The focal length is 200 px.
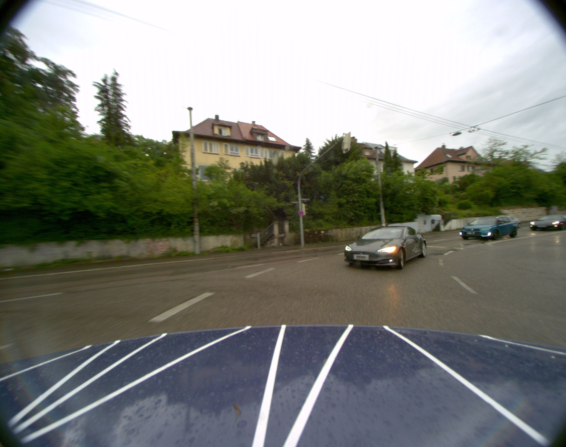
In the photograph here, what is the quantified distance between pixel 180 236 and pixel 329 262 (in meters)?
9.03

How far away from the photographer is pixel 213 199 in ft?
41.1

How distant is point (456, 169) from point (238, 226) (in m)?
49.0

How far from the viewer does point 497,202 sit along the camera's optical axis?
30703mm

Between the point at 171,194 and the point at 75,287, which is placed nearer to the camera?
the point at 75,287

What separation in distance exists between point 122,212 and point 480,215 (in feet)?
128

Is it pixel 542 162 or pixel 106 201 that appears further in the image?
pixel 542 162

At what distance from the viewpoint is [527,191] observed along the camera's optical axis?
1331 inches

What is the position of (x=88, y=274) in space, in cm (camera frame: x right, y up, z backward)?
(-807, -200, -819)

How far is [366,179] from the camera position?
806 inches

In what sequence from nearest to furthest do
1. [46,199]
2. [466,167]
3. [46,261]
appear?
1. [46,199]
2. [46,261]
3. [466,167]

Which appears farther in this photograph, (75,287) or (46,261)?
(46,261)

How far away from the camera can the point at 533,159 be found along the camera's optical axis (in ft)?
109

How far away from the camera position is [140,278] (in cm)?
737

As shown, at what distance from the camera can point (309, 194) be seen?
18.0 metres

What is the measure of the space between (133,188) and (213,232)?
4986mm

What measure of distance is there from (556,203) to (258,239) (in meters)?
53.3

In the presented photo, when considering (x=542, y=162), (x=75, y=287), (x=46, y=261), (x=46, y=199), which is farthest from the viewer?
(x=542, y=162)

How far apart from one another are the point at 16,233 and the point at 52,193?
2.57 meters

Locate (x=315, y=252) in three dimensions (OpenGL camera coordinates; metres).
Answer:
(2.24, -1.91, -14.03)

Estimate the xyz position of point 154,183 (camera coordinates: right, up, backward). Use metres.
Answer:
(-8.02, 2.64, -12.33)

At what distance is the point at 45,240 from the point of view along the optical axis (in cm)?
935

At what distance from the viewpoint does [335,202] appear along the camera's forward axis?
65.9 ft
